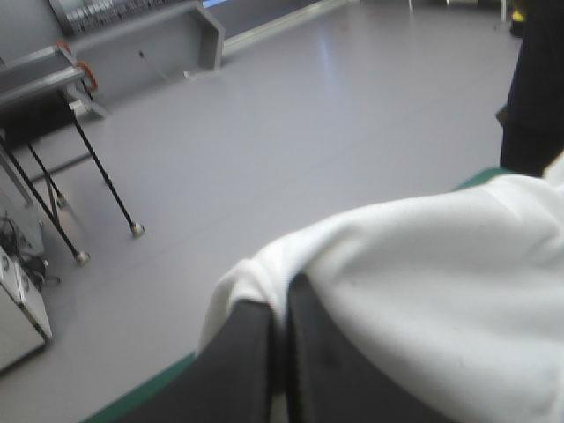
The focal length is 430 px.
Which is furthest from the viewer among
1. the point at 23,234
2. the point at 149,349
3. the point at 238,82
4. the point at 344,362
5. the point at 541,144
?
the point at 238,82

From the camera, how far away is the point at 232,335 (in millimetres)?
84

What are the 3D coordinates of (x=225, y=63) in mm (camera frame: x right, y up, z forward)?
(-649, 1540, 5332)

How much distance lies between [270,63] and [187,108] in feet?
4.018

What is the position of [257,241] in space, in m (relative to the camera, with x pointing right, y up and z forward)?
(-0.113, -0.282, 2.390)

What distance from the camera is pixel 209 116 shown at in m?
4.096

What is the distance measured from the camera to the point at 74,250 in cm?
276.0

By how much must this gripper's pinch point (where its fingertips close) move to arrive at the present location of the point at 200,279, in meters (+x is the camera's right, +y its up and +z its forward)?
(-0.403, -0.434, 2.130)

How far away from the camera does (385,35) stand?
4728mm

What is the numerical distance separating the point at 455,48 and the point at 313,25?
7.832ft

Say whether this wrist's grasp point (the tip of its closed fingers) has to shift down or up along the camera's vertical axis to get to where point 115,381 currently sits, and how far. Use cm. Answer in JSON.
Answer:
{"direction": "down", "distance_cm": 77.0}

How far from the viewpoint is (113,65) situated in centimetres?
479.1

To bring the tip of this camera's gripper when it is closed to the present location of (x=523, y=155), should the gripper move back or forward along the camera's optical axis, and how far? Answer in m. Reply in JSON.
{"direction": "forward", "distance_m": 1.185}

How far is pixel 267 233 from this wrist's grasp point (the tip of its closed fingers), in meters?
2.310

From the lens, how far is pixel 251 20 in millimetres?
5575

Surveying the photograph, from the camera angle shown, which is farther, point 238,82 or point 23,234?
point 238,82

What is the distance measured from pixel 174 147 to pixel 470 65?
100.16 inches

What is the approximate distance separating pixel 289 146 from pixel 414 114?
0.927 metres

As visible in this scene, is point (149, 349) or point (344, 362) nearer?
point (344, 362)

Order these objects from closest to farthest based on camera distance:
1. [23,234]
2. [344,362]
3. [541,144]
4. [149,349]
[344,362]
[541,144]
[149,349]
[23,234]

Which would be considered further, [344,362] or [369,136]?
[369,136]

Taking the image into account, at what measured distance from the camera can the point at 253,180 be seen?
296.1cm

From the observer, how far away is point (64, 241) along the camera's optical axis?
2972 millimetres

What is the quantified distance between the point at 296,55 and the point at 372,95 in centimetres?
175.2

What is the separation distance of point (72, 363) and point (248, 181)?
57.91 inches

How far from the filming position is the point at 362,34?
5.051 metres

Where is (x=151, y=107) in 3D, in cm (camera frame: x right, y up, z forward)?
(-138.8, 90.5, 477.4)
